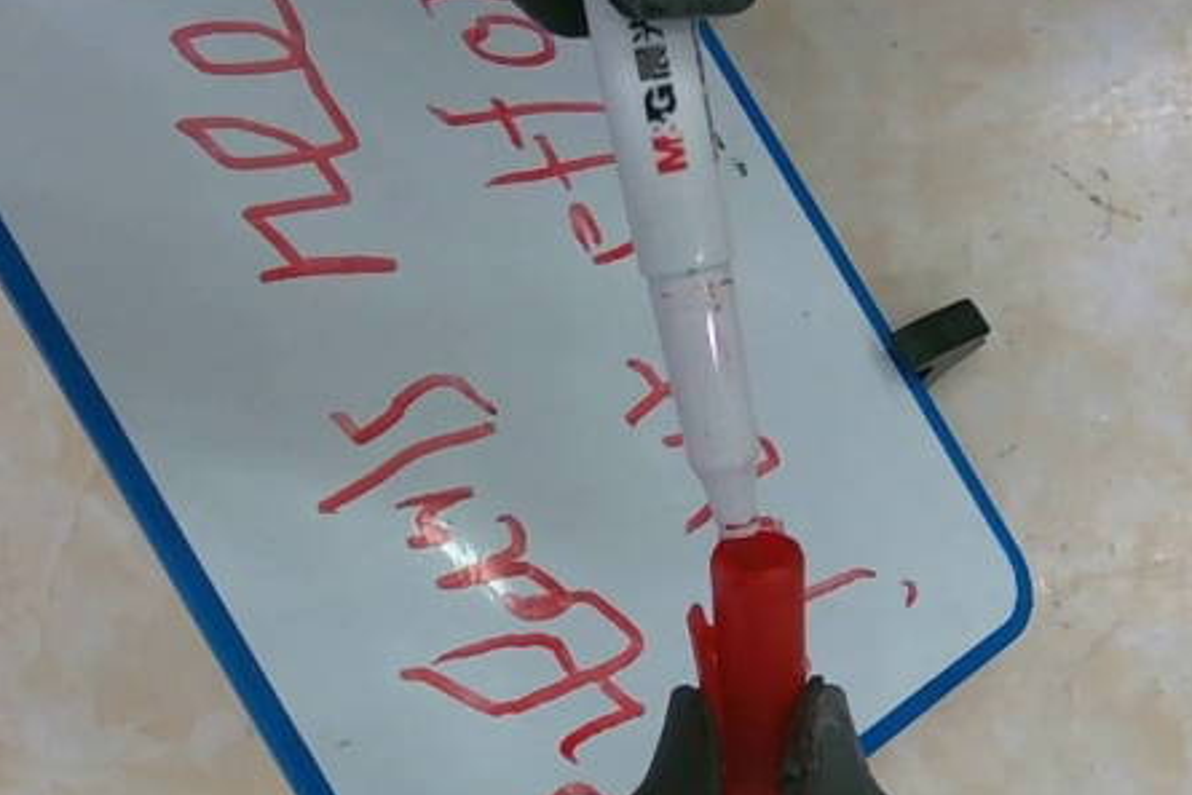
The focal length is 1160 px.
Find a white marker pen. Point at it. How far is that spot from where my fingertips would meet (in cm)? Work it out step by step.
Where the fingertips would meet: at (766, 716), depth ≈ 14.9 cm
White marker pen: at (649, 49), depth ≈ 10.6 cm
Forward = object depth - fingertip depth = 10.6 - 14.9 = -4.3 cm
Right of the fingertips ≈ -1.1 cm
Down from the fingertips ≈ -6.7 cm
Straight-line distance = √(forward² + right² + down²) = √((-4.3)² + (-1.1)² + (-6.7)²) = 8.0 cm
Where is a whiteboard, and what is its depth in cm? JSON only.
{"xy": [261, 135], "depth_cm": 26.0}
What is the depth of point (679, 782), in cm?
10.7
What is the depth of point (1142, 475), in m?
0.36
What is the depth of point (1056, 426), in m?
0.37
